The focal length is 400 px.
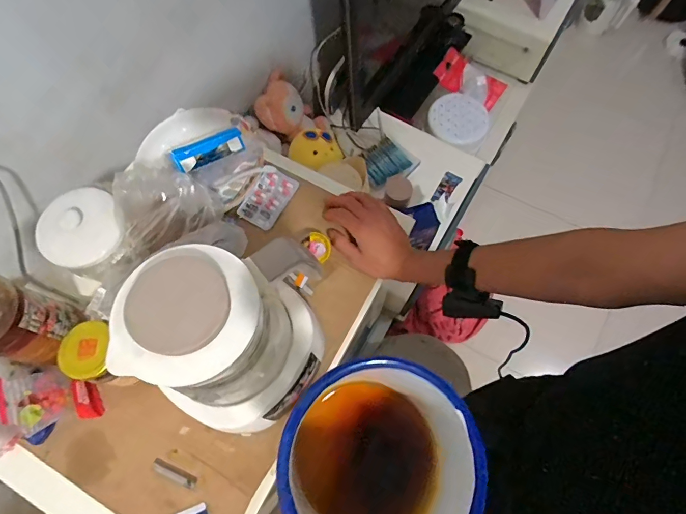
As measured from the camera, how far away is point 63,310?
0.482 meters

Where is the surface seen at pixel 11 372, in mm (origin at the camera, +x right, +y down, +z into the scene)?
(-377, 132, 466)

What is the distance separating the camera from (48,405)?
44.6 cm

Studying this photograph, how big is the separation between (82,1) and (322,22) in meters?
0.590

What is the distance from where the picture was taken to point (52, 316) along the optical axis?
0.461 m

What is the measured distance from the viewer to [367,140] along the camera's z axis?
1219mm

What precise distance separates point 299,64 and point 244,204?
80.4 cm

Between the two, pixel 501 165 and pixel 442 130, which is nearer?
pixel 442 130

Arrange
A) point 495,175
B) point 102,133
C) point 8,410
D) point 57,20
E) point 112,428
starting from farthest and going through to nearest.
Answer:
point 495,175, point 102,133, point 57,20, point 112,428, point 8,410

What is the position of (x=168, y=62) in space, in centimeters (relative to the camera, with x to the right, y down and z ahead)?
(-35.1, -39.2, 82.2)

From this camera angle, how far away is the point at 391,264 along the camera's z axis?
1.708ft

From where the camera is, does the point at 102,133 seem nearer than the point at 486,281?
No

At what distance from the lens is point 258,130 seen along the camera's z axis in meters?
1.062

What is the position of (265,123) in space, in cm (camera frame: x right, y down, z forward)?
(-20.1, -34.9, 106.2)

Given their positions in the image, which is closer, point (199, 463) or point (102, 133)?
point (199, 463)

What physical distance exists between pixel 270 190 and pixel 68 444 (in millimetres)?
398

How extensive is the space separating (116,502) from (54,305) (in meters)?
0.232

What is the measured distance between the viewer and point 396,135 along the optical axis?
1.233 metres

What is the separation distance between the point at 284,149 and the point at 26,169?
2.013 feet

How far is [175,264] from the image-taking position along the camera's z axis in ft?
1.031

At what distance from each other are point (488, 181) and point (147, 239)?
4.279 ft

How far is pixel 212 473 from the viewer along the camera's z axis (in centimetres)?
46.7

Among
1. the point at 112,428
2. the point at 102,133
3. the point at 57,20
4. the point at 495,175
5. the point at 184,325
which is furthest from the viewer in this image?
the point at 495,175
